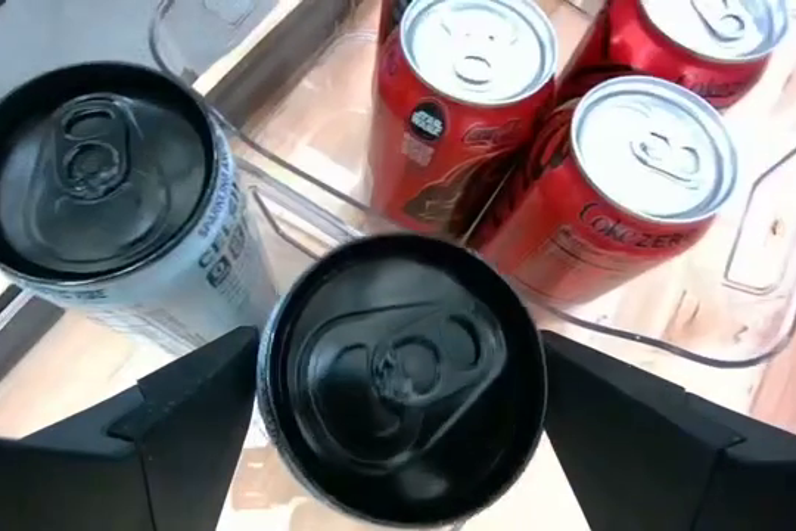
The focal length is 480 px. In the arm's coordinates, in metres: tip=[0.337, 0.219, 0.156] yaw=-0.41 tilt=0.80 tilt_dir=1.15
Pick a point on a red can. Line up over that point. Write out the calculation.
Red can: at (615, 193)
Going straight down, the gripper lands at: (396, 353)
Error right in the image ~ 0.071 m
Error up in the image ~ 0.054 m
Image right, in the arm's axes = (cos(yaw), sin(yaw)) = (cos(-0.41), sin(-0.41)) = (0.917, -0.399)
Image up, in the arm's axes = (-sin(yaw), cos(yaw)) = (0.399, 0.917)
Move = error right * image right + error up * image up = 0.071 * (0.917, -0.399) + 0.054 * (0.399, 0.917) = (0.087, 0.021) m
Target = tip + move = (0.337, 0.219) + (0.087, 0.021) = (0.424, 0.240) m
Distance to move = sqrt(0.087**2 + 0.021**2) = 0.089 m
Lined up before the move (within 0.02 m)? 0.089 >= 0.02, so no
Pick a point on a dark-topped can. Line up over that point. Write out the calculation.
Dark-topped can: at (401, 391)
Going straight down, the gripper lands at: (396, 353)
Error right in the image ~ -0.001 m
Error up in the image ~ -0.011 m
Image right, in the arm's axes = (cos(yaw), sin(yaw)) = (cos(-0.41), sin(-0.41)) = (0.917, -0.399)
Image up, in the arm's axes = (-sin(yaw), cos(yaw)) = (0.399, 0.917)
Move = error right * image right + error up * image up = -0.001 * (0.917, -0.399) + (-0.011) * (0.399, 0.917) = (-0.005, -0.010) m
Target = tip + move = (0.337, 0.219) + (-0.005, -0.010) = (0.332, 0.209) m
Distance to move = sqrt((-0.005)**2 + (-0.010)**2) = 0.011 m
Lined up before the move (within 0.02 m)? 0.011 < 0.02, so yes
